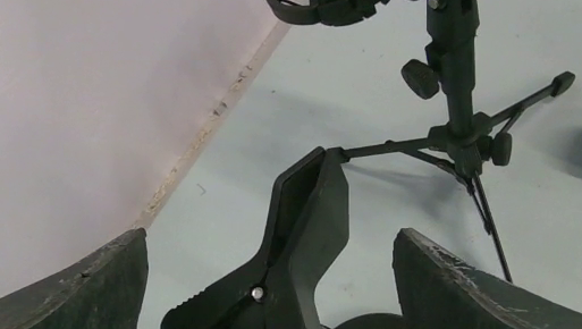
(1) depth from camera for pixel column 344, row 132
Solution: ~43.3 centimetres
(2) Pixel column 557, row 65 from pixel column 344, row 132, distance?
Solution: ~17.8 centimetres
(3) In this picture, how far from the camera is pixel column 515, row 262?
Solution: ~33.3 centimetres
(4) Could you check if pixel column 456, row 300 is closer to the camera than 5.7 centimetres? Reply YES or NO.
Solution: NO
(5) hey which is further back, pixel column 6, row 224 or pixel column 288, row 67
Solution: Pixel column 288, row 67
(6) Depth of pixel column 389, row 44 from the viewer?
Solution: ~46.5 centimetres
